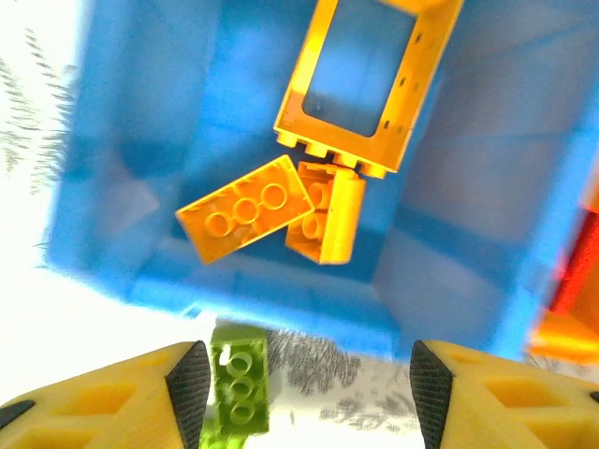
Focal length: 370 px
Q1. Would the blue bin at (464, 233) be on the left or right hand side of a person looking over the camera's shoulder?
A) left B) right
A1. B

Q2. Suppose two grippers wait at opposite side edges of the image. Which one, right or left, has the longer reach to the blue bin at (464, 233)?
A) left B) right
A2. A

